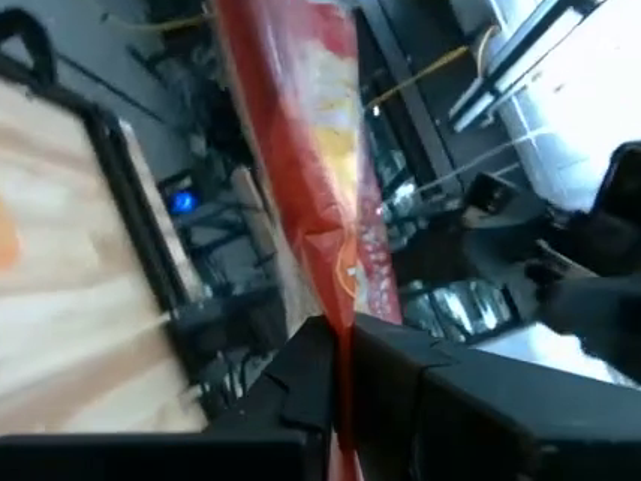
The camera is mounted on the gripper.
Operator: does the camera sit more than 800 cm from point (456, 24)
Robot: No
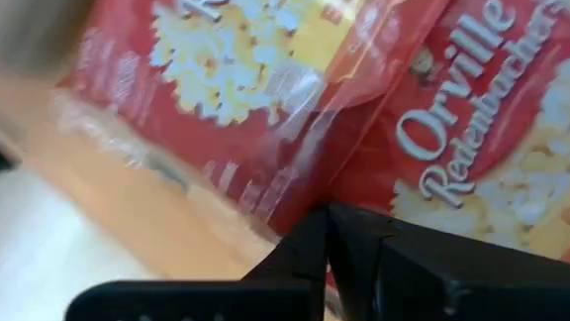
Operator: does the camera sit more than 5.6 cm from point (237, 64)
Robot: Yes
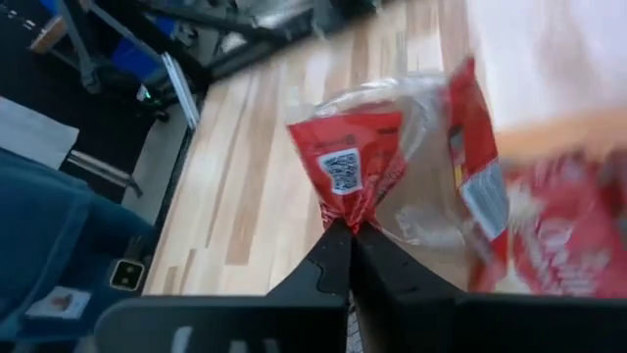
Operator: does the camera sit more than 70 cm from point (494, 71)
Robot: No
